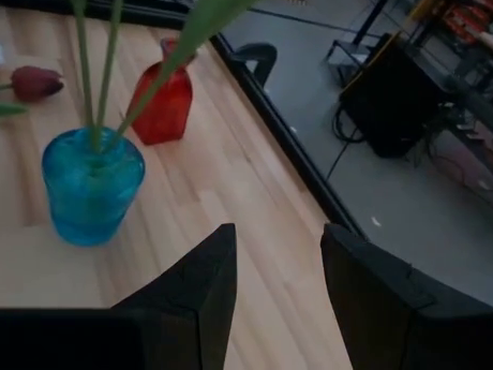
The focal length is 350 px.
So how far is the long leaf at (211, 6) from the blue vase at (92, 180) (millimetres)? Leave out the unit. 150
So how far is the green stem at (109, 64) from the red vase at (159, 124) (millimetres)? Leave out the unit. 169
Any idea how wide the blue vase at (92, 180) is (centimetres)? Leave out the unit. 6.2
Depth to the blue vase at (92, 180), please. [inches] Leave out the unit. 9.3
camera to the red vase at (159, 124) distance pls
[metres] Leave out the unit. 0.374
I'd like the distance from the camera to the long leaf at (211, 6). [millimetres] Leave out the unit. 140
